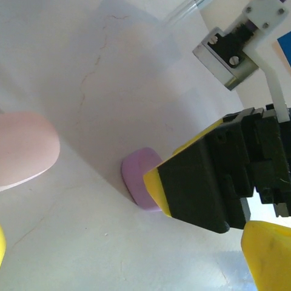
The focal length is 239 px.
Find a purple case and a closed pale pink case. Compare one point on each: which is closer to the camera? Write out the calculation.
Purple case: pixel (137, 176), depth ≈ 20.7 cm
Closed pale pink case: pixel (6, 152), depth ≈ 12.7 cm
Comparison: 12.7 < 20.7
Closer to the camera: closed pale pink case
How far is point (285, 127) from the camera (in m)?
0.146
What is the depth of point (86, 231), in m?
0.173
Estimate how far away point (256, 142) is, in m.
0.139
